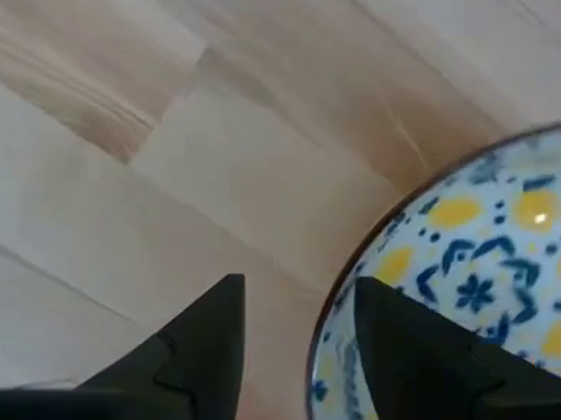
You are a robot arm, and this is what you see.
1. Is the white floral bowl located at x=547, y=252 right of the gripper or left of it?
right
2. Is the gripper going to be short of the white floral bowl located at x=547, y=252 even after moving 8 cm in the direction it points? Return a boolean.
false
